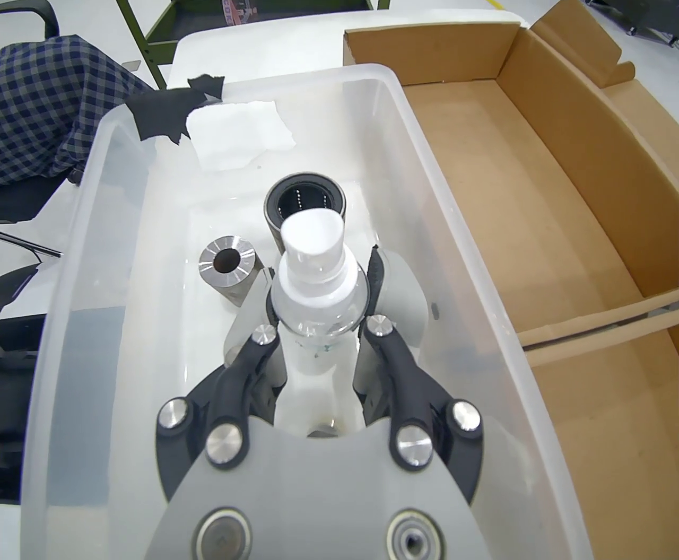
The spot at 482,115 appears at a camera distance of 11.0 in.
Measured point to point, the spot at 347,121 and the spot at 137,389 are 9.2 in apart.
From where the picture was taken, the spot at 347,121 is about 7.4 in away.
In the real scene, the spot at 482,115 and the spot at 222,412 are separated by 14.5 in, point to point.
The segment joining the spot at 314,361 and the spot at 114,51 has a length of 90.2 in.
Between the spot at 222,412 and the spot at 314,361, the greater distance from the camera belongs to the spot at 314,361.
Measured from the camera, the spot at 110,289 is 5.6 in away.
